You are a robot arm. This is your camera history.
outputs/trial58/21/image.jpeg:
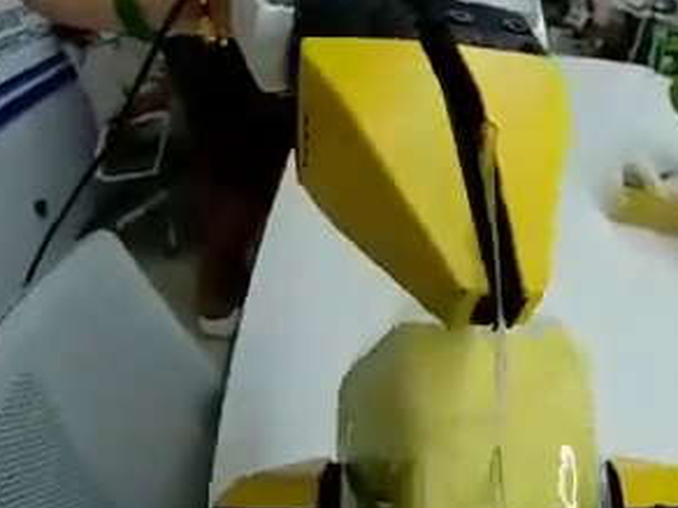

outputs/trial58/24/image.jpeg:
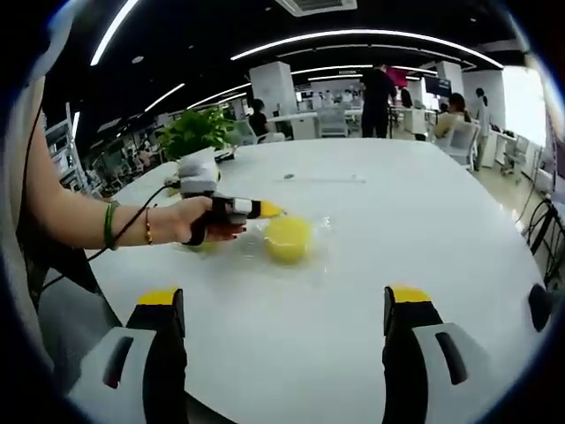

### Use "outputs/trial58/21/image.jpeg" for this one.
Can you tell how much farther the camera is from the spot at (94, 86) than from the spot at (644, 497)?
193.3cm.

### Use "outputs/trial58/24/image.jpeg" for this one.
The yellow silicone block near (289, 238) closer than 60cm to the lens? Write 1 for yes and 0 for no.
1

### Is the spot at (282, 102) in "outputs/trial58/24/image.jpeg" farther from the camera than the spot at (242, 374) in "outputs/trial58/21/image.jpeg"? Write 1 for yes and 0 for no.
1

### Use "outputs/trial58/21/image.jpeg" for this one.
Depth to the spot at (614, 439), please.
31.7cm.

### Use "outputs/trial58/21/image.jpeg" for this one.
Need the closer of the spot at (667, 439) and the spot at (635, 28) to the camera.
The spot at (667, 439).

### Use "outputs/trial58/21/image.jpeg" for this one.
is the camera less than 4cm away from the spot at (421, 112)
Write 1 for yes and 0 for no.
0

